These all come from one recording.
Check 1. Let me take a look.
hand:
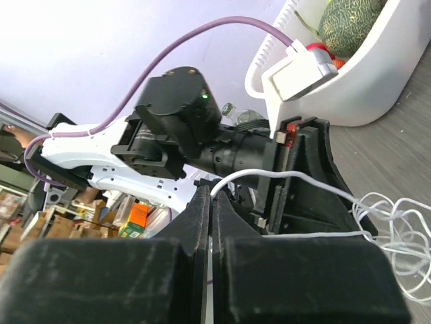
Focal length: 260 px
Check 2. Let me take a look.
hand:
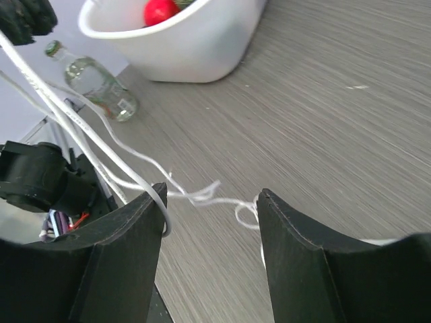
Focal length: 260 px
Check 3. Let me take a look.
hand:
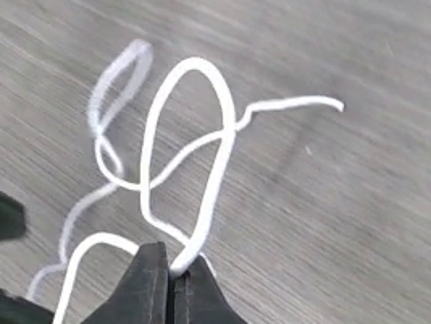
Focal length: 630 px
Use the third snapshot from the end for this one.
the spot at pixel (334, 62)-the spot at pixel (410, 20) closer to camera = the spot at pixel (410, 20)
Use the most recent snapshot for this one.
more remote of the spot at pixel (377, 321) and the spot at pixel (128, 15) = the spot at pixel (128, 15)
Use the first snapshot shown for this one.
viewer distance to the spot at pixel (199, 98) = 0.214 m
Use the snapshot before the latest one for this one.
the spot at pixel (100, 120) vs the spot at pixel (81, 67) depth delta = 0.132 m
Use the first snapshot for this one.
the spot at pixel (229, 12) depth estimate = 0.597 m
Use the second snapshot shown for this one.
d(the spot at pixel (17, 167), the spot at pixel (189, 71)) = 0.275 m
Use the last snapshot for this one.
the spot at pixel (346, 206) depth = 0.253 m
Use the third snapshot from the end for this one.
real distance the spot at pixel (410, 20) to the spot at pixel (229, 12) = 0.365 m
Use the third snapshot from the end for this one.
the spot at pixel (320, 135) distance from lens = 0.242 m
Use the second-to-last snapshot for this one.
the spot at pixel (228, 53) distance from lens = 0.406 m
